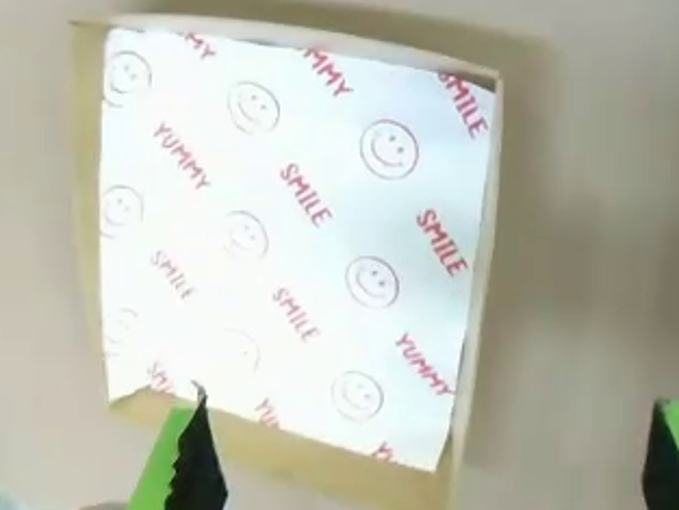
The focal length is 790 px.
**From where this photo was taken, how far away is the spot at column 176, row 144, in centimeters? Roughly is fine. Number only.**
24

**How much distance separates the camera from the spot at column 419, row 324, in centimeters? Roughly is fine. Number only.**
23

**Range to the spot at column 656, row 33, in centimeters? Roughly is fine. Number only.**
17

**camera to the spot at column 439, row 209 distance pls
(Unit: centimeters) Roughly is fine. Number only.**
22

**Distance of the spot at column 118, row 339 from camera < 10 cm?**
no

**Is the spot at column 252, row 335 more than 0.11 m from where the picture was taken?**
yes

